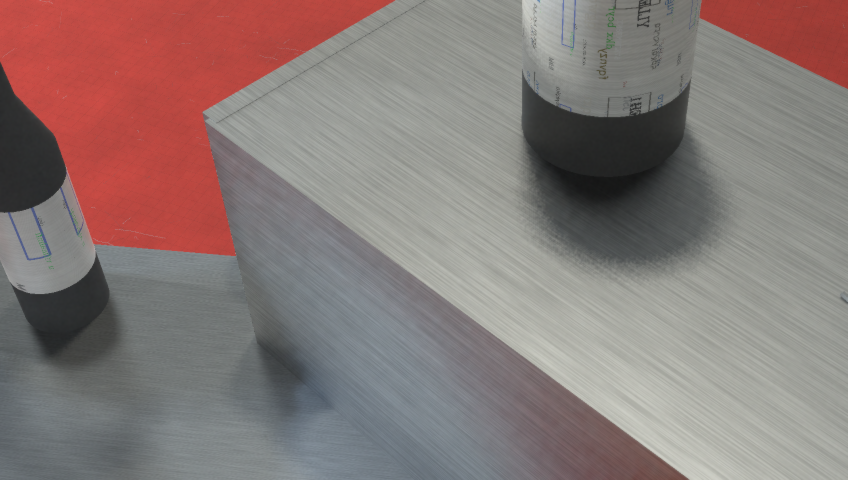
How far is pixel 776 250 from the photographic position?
58.2 centimetres

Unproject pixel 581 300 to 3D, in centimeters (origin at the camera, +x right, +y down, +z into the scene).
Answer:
(7.4, 2.8, 56.6)

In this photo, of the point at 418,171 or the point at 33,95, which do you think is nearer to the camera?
the point at 418,171

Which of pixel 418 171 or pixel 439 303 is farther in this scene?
pixel 418 171

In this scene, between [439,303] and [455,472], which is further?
[455,472]

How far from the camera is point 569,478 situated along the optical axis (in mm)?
574

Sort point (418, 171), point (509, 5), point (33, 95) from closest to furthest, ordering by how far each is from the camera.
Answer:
point (418, 171)
point (509, 5)
point (33, 95)

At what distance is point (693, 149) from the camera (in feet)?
2.088

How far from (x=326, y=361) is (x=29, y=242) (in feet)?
0.682

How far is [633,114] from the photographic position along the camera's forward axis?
59.6 cm

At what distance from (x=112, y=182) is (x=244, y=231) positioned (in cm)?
26.0

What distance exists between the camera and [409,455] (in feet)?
2.341

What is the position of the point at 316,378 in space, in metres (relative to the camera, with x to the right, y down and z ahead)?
(-0.068, 0.088, 0.763)

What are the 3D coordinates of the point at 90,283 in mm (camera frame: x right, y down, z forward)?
(-227, 30, 819)

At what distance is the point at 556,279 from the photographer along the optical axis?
57.6 centimetres

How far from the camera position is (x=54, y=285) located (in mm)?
797

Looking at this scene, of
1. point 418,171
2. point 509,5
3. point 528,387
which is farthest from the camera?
point 509,5

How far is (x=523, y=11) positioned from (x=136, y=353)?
0.375 metres

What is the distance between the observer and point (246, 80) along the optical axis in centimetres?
102.1

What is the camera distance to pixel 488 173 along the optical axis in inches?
24.88

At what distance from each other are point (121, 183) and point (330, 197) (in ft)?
1.195

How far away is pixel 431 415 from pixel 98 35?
587 mm

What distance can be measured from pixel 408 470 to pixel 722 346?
0.827 ft
